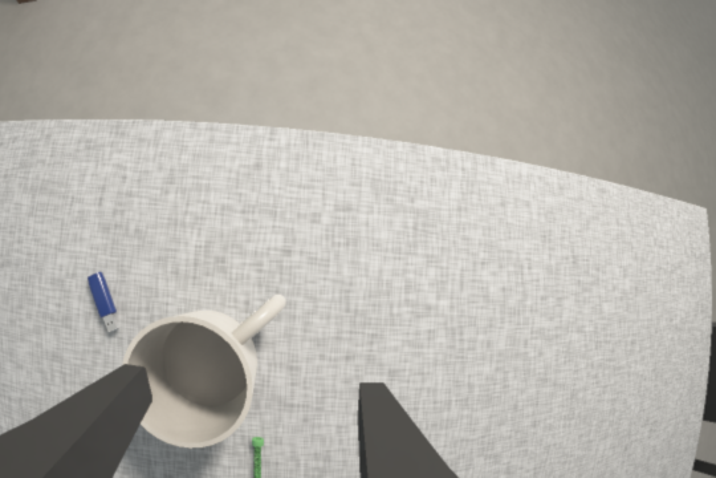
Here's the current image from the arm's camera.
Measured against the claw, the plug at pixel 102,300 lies left.
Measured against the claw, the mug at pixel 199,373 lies left.
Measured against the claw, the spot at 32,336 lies left.
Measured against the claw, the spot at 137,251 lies left.
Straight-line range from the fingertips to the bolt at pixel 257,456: twenty-one centimetres.
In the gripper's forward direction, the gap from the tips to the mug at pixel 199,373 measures fifteen centimetres.
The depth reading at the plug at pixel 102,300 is twenty-five centimetres.
